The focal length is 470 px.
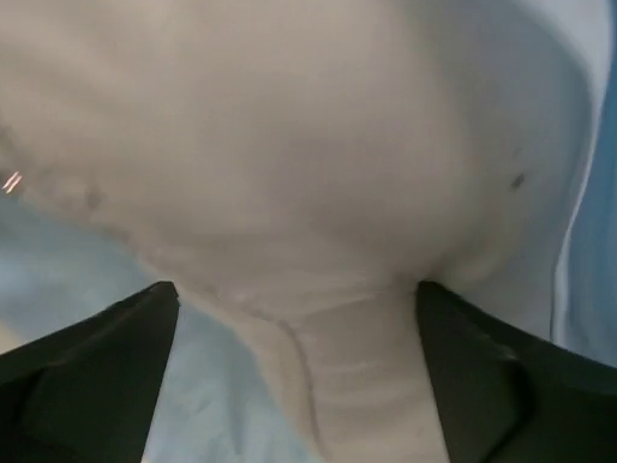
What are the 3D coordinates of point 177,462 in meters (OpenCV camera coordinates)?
(-0.073, 0.128, 0.257)

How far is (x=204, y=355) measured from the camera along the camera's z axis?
0.260 meters

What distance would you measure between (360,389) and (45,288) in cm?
15.1

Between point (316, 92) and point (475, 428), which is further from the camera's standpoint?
point (316, 92)

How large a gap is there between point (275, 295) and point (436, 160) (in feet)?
0.225

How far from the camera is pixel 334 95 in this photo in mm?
131

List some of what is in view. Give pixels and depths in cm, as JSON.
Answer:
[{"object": "white pillow", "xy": [285, 126], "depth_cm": 13.9}]

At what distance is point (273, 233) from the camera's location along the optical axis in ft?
0.498

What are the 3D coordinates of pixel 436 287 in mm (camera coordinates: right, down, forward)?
(37, 16, 134)

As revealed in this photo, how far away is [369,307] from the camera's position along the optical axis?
6.07 inches

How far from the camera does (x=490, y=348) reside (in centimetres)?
8.9

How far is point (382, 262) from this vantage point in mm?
147

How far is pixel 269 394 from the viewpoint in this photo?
28.5 cm

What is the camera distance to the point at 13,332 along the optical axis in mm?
209

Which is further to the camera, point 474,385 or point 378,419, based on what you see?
point 378,419

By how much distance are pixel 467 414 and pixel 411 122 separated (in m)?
0.076

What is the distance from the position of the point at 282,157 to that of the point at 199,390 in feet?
0.558

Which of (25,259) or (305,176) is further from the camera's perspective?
(25,259)
